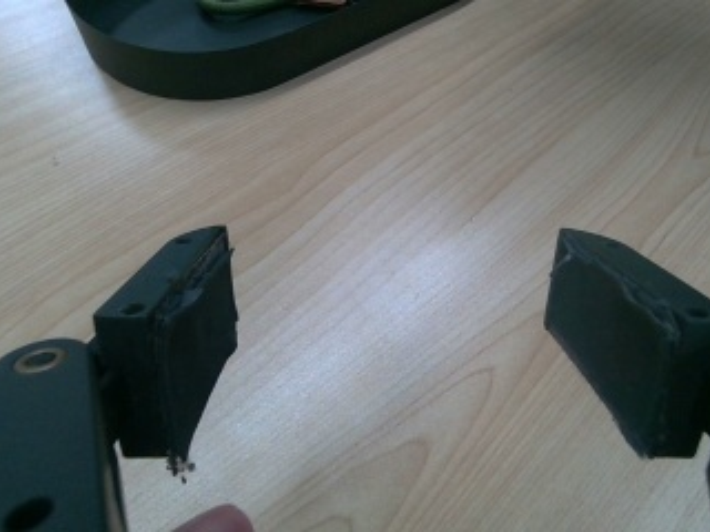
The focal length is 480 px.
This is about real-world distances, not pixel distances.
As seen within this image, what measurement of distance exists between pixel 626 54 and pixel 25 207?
351 mm

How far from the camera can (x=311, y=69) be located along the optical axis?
0.278 meters

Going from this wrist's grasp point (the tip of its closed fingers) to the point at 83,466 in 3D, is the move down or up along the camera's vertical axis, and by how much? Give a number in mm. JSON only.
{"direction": "down", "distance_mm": 27}

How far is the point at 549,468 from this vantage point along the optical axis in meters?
0.171

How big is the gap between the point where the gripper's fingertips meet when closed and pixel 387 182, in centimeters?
13.4

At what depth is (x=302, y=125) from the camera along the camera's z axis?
25.4 centimetres

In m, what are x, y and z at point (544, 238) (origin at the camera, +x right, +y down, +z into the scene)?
(0.089, -0.013, 0.224)

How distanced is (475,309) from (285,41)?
0.558ft

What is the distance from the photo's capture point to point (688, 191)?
24.4 centimetres

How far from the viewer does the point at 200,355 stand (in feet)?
0.296

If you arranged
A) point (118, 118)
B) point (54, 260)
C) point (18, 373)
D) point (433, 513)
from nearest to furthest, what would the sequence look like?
point (18, 373), point (433, 513), point (54, 260), point (118, 118)

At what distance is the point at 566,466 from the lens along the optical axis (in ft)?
0.562

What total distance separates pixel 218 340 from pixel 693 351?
0.274ft

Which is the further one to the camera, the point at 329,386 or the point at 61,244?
the point at 61,244

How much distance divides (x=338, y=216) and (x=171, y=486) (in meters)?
0.128

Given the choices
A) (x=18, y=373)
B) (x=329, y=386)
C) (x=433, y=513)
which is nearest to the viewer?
(x=18, y=373)

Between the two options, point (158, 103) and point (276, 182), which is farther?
point (158, 103)

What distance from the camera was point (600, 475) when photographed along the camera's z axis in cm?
17.0

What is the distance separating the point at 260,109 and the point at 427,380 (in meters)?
0.167

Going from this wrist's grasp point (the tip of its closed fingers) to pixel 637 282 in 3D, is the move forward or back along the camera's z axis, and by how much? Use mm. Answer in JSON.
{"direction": "back", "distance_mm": 27}

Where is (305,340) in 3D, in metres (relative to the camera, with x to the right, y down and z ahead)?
(-0.020, 0.029, 0.192)

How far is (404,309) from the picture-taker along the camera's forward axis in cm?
20.1

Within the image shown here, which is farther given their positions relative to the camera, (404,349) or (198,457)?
(404,349)

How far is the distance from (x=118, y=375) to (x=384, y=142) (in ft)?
0.656

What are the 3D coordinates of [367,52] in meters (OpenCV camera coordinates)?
(0.007, -0.129, 0.289)

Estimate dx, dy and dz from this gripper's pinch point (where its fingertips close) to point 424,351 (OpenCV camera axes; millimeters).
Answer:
(22, 39, 84)

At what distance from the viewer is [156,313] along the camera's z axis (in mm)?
76
